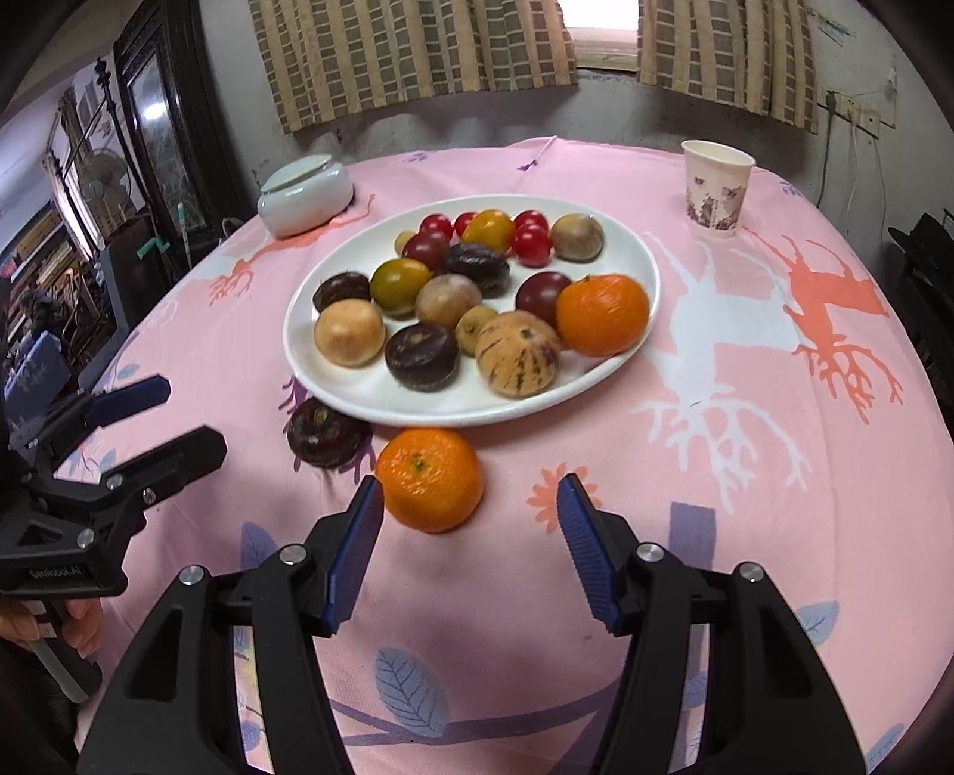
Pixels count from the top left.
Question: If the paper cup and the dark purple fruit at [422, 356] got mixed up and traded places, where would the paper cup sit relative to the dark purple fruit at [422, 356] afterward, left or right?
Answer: left

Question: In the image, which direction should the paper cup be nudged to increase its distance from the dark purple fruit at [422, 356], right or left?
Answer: right

